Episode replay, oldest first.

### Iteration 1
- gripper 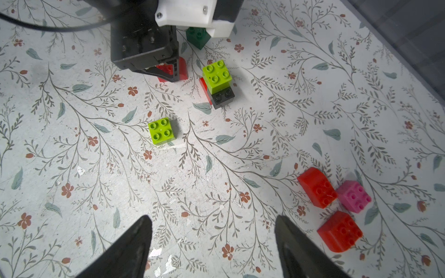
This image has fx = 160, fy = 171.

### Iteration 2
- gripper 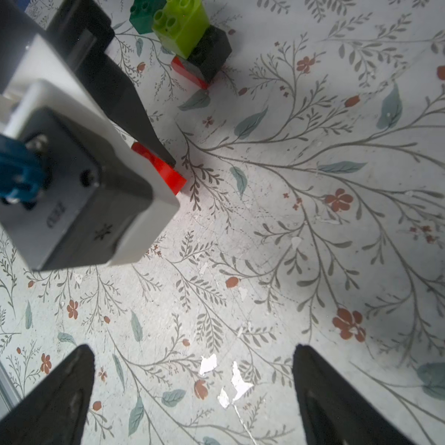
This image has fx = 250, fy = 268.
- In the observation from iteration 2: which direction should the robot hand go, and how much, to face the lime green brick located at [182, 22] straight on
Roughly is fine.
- 12 mm to the left; 127 mm up
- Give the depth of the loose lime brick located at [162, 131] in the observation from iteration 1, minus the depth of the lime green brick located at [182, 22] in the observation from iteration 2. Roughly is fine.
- 47 mm
